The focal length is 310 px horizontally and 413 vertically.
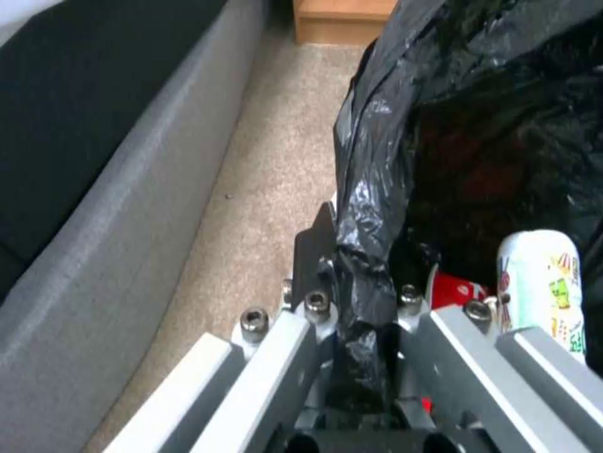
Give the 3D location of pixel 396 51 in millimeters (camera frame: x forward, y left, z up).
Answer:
(117, -37, 50)

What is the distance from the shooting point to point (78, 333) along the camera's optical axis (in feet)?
1.081

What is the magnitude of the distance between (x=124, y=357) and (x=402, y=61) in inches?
17.20

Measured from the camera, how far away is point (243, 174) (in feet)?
1.984

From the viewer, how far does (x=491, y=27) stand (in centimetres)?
11.6

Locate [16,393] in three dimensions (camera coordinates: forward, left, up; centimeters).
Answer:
(28.5, 26.7, -12.0)

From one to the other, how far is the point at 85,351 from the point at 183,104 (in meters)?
0.274

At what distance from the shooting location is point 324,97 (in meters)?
0.699

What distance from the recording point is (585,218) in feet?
0.679

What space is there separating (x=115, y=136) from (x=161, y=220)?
0.101 metres

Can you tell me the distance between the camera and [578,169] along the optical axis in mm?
197

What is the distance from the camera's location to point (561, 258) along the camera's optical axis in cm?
19.3

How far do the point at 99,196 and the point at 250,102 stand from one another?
43.3cm

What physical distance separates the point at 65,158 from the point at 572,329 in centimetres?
44.3

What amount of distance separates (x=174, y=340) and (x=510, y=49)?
0.463 metres

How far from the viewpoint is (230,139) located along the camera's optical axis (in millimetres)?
658

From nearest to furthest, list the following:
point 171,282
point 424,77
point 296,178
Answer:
point 424,77 < point 171,282 < point 296,178

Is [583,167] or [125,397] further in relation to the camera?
[125,397]

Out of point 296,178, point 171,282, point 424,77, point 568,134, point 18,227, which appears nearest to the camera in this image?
point 424,77

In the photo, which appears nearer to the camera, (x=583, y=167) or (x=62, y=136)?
(x=583, y=167)

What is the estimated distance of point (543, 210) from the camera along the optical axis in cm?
21.4

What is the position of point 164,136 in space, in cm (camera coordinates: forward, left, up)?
(41.7, 18.5, 9.0)
